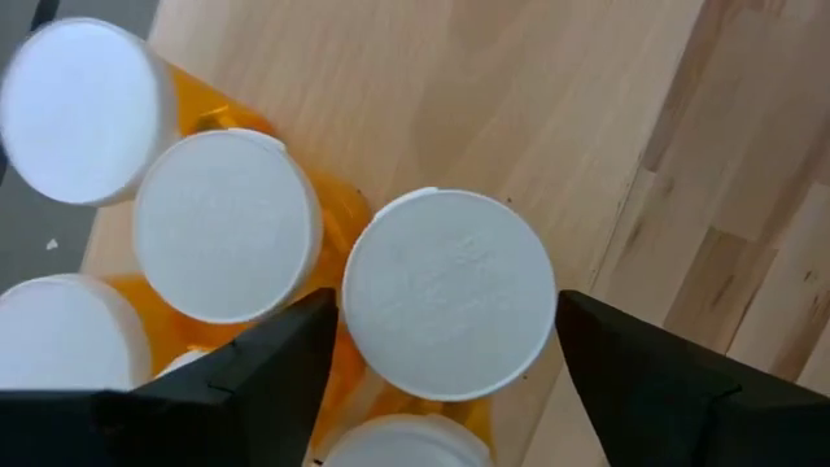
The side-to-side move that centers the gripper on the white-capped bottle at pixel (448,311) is 0.003 m to the left.
